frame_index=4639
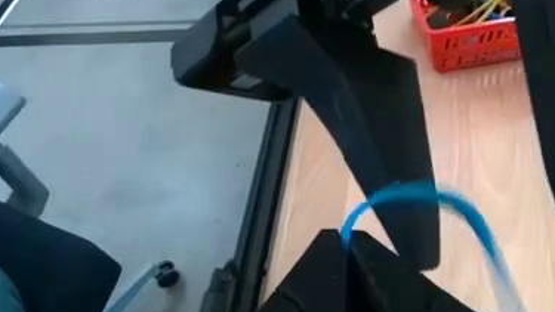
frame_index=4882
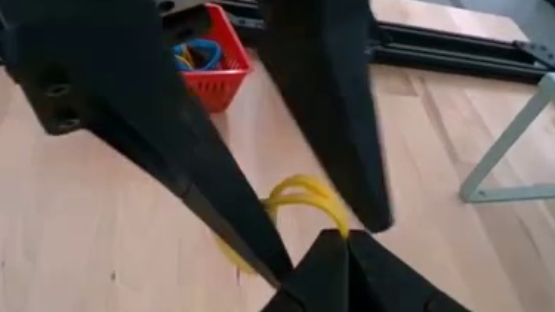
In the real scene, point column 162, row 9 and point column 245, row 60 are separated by 320mm, point to point.
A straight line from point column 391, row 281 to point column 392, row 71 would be 556mm long.
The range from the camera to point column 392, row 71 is 603mm.
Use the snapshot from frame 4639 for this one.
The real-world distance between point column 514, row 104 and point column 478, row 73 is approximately 45mm.
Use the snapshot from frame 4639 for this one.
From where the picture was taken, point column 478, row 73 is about 418mm away.
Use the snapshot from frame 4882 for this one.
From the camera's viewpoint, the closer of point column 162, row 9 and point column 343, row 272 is point column 343, row 272.
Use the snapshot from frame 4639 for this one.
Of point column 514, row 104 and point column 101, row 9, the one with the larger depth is point column 101, row 9.
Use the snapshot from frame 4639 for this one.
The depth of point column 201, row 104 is 1659mm.
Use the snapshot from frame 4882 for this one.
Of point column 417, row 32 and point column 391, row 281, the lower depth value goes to point column 391, row 281.
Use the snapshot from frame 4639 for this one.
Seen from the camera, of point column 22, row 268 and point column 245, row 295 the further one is point column 22, row 268.
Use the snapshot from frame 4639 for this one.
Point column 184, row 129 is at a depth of 1603mm.
